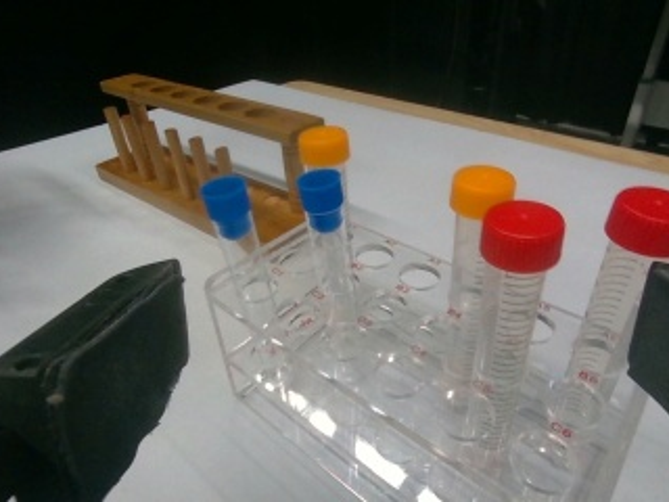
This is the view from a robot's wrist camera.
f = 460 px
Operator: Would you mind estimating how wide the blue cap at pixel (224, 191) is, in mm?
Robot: about 14 millimeters
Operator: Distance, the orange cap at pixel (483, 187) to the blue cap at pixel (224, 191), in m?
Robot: about 0.089 meters
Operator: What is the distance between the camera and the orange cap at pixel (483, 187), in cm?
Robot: about 14.6 centimeters
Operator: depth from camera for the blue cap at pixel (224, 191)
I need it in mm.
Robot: about 160 millimeters
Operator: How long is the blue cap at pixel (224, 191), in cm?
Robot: about 2.2 centimeters
